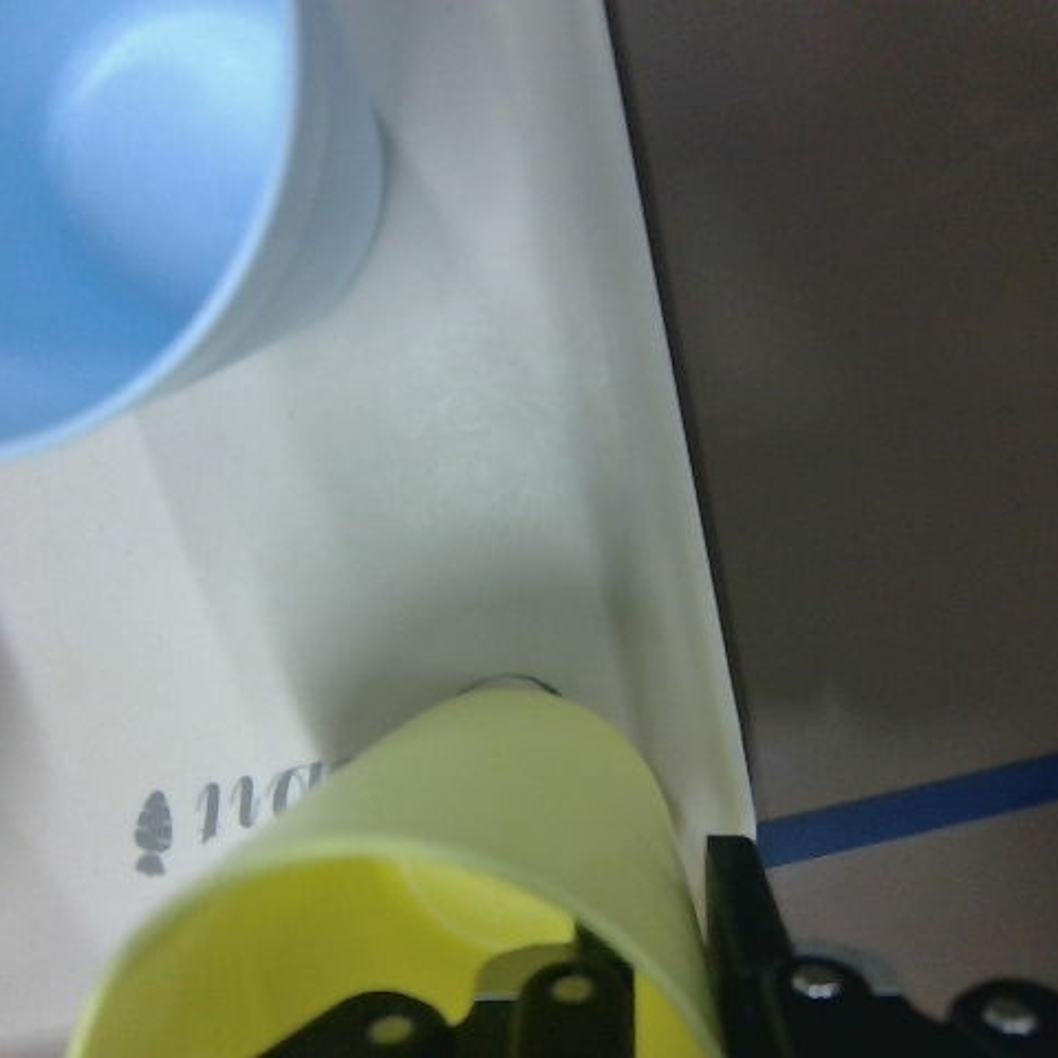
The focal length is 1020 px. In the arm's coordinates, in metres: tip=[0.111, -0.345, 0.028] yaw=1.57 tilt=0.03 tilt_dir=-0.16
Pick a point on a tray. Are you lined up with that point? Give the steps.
Tray: pixel (426, 552)
Spot straight below the gripper: (663, 887)
Offset right in the image ≈ -0.040 m
Offset up in the image ≈ 0.051 m
Image right, in the arm's axes = (cos(yaw), sin(yaw)) = (cos(1.57), sin(1.57)) = (0.001, 1.000)
Image up, in the arm's axes = (-sin(yaw), cos(yaw)) = (-1.000, 0.001)
Move = offset right × image right + offset up × image up = -0.040 × (0.001, 1.000) + 0.051 × (-1.000, 0.001) = (-0.051, -0.040) m
Target = tip + move = (0.111, -0.345) + (-0.051, -0.040) = (0.060, -0.385) m
Distance to move = √((-0.051)² + (-0.040)²) = 0.065 m
Lined up (within 0.02 m)? 0.065 ≥ 0.02, so no
